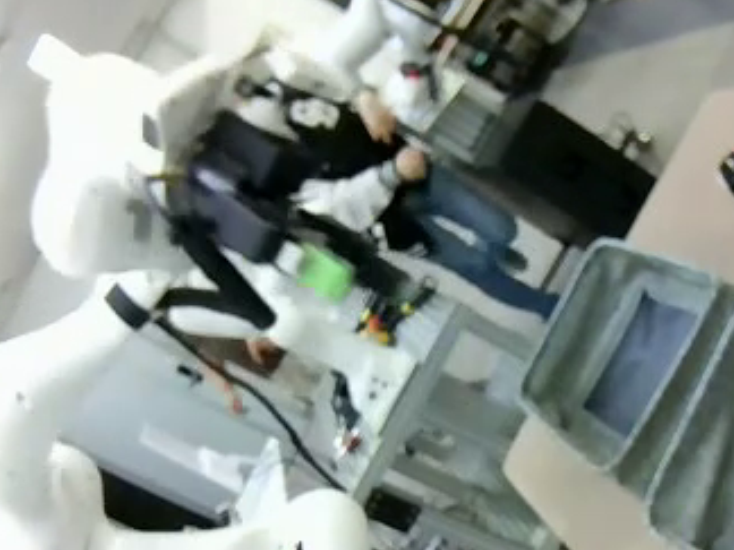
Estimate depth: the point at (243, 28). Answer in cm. Maybe 645 centimetres.
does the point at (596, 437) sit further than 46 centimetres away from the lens yep
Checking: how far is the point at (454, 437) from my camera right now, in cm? 236 centimetres, roughly.
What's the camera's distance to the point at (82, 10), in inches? Estimated at 178 inches.
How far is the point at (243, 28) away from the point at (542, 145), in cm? I'd say 457 centimetres.
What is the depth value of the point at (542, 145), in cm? 244 centimetres from the camera.
